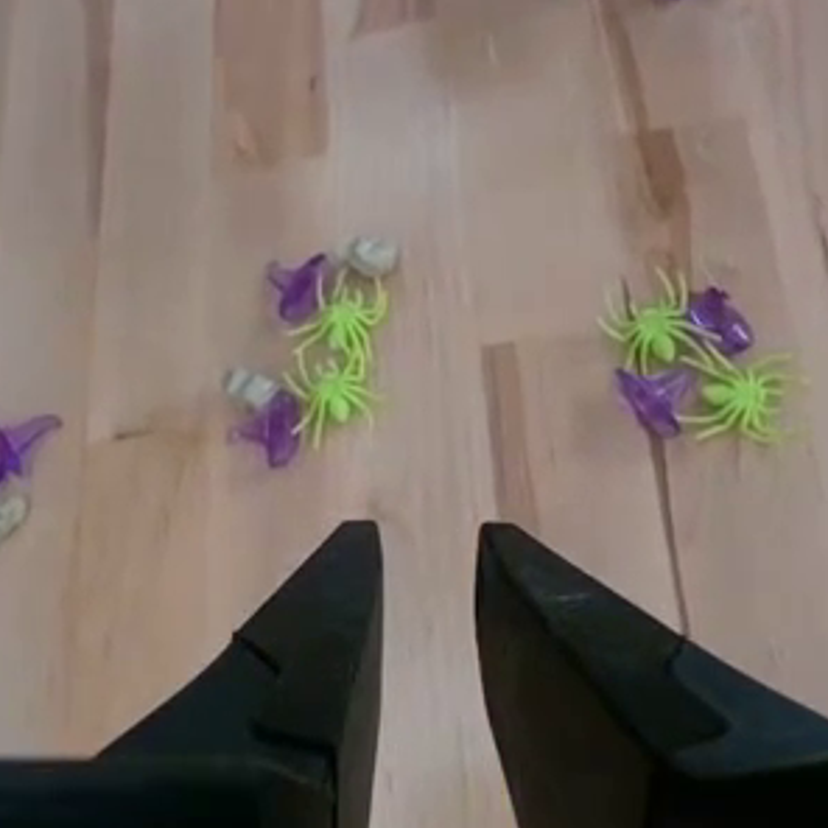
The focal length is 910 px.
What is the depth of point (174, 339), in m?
0.300
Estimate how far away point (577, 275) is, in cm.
27.0
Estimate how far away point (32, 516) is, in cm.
29.2
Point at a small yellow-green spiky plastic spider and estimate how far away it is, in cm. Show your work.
Location: (655, 331)
Opposite edges: (619, 341), (687, 302)
Size in the image = √((687 - 619)² + (341 - 302)²) = 78 px
True size ≈ 2.2 cm
Distance = focal length × true size / size in the image = 910 × 2.2 / 78 = 25.7 cm
